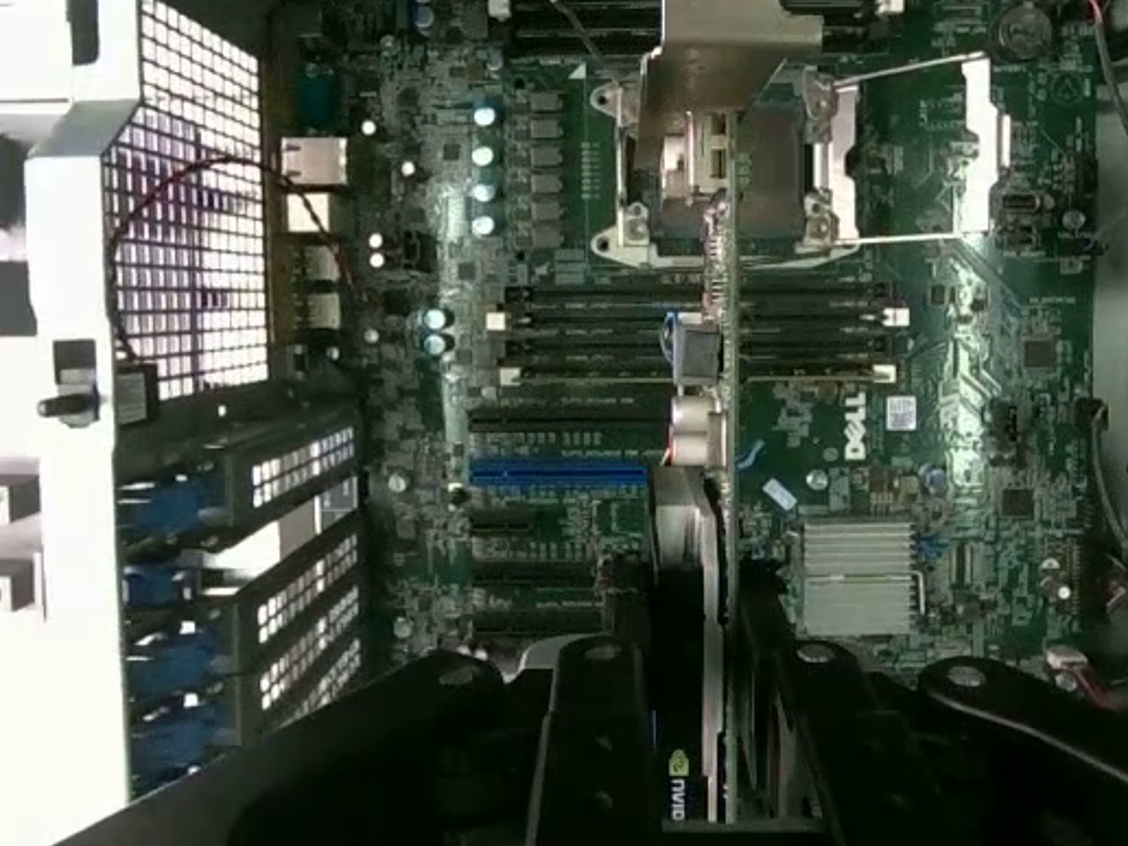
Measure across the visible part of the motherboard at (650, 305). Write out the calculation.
Real span ≈ 28.8 cm
Edge pixels: (347, 309), (1092, 300)
Span in pixels = √((1092 − 347)² + (309 − 300)²) = 745 px
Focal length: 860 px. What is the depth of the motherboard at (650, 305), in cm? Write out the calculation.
Depth = focal length × real span / span in pixels = 860 × 28.8 / 745 = 33.2 cm
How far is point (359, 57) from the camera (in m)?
0.331
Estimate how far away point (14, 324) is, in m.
0.336
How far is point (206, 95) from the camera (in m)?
0.259
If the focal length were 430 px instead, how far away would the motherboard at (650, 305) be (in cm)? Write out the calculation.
Depth = focal length × real span / span in pixels = 430 × 28.8 / 745 = 16.6 cm
